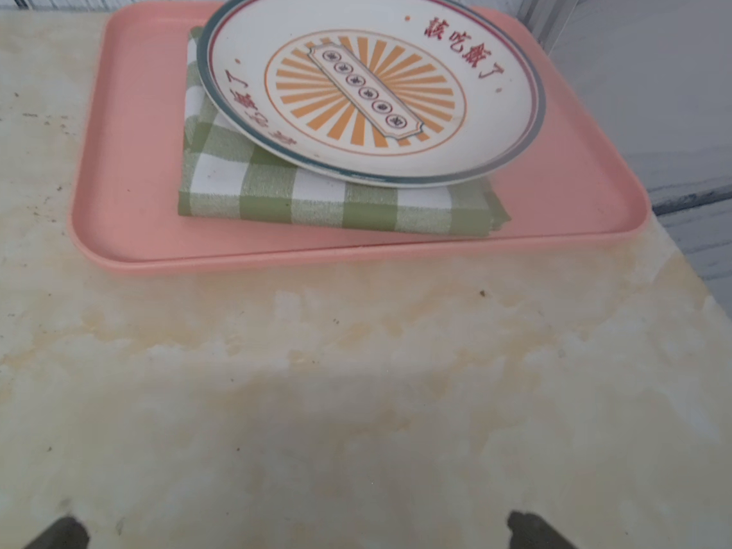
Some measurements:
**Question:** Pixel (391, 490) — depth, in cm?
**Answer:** It's roughly 16.0 cm from the lens.

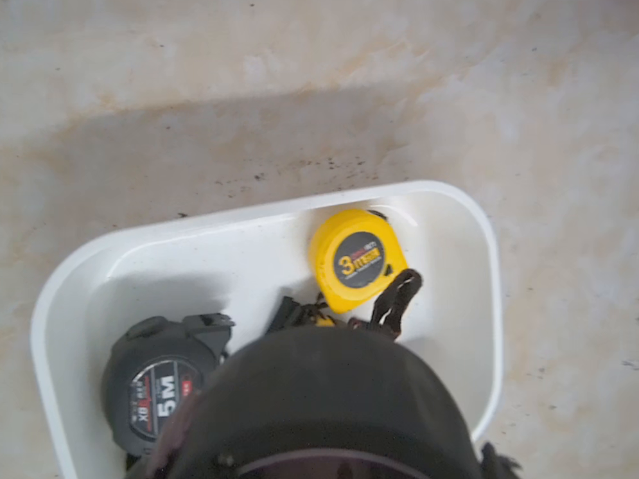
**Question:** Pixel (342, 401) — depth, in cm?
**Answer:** It's roughly 7.7 cm from the lens.

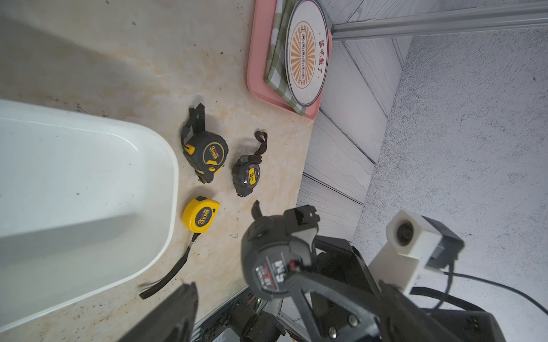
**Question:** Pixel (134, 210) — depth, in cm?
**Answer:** It's roughly 25.9 cm from the lens.

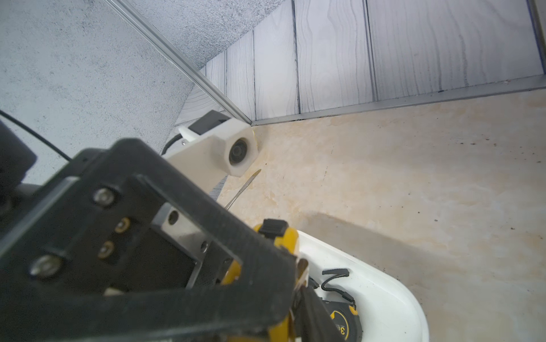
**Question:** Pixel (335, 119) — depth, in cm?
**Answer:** It's roughly 49.3 cm from the lens.

